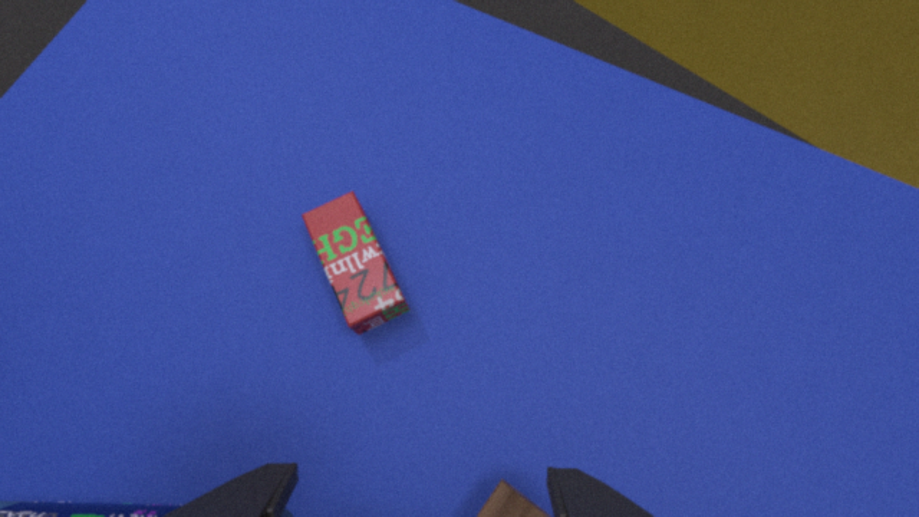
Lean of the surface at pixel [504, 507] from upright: 90 degrees
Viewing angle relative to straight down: 19 degrees
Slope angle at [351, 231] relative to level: 0 degrees
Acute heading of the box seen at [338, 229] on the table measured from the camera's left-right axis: 64 degrees
